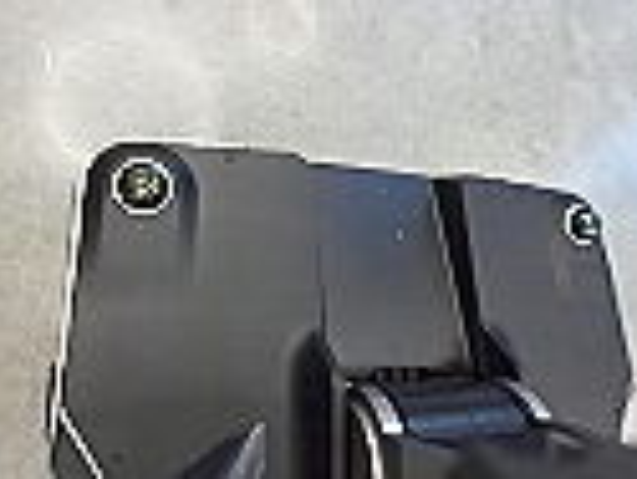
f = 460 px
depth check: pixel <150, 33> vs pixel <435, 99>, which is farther Pixel <435, 99>.
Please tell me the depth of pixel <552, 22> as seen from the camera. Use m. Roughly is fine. Around 1.08 m.
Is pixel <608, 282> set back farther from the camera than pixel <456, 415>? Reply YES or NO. YES.
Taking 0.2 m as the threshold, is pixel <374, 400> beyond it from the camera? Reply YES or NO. YES.
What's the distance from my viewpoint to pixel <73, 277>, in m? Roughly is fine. Around 0.40 m.
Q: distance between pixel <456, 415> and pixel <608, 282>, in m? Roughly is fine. Around 0.36 m.
